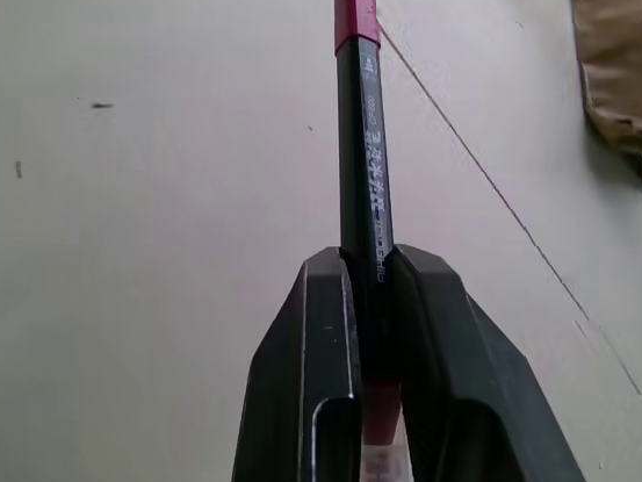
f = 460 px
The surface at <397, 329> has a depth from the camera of 8 centimetres.
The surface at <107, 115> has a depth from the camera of 14 centimetres.
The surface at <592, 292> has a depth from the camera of 26 centimetres.
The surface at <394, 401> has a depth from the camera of 8 centimetres.
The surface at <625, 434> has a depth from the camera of 23 centimetres.
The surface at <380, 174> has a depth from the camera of 9 centimetres.
